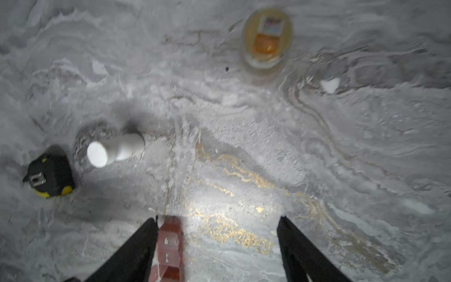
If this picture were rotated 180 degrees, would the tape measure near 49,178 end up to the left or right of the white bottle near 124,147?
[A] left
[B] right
[B]
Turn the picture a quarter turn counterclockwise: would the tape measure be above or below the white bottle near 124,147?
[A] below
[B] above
[A]
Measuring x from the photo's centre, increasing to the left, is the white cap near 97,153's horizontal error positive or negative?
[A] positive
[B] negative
[A]
